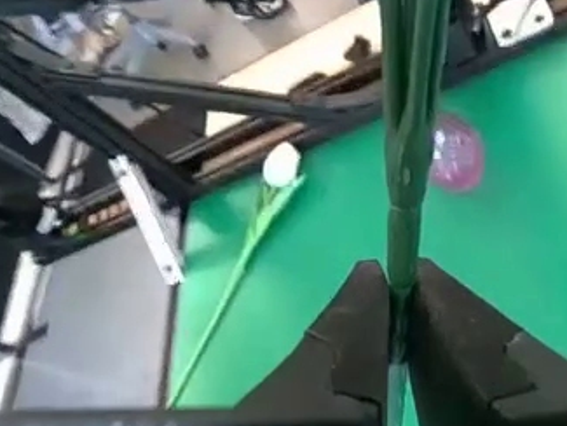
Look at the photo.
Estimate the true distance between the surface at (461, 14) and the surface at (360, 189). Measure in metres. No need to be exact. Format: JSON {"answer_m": 0.18}
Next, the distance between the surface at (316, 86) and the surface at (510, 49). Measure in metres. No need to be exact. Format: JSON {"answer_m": 0.22}
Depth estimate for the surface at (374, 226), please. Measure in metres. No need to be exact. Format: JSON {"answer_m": 0.51}
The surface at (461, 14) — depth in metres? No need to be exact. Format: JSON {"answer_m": 0.49}
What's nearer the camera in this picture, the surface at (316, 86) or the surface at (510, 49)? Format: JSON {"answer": "surface at (510, 49)"}
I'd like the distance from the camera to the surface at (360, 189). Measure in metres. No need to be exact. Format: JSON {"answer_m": 0.54}
